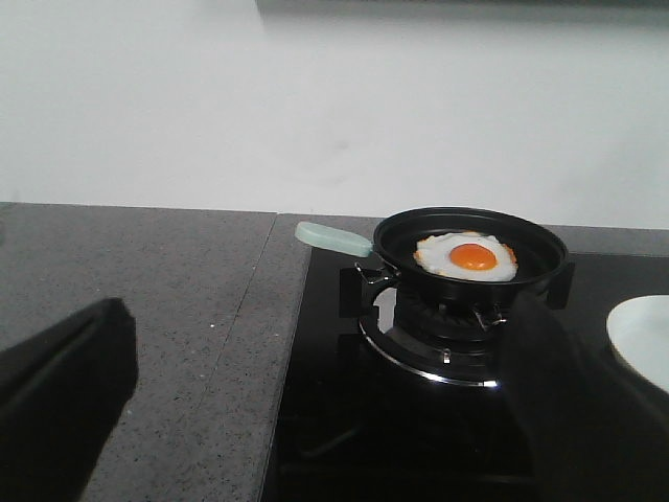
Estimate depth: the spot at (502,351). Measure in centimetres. 10.6 centimetres
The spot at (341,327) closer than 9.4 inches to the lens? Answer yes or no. no
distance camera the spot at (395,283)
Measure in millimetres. 537 millimetres
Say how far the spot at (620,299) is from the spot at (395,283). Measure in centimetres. 23.9 centimetres
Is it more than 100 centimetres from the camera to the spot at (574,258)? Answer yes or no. no
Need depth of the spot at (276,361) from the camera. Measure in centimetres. 43.9 centimetres
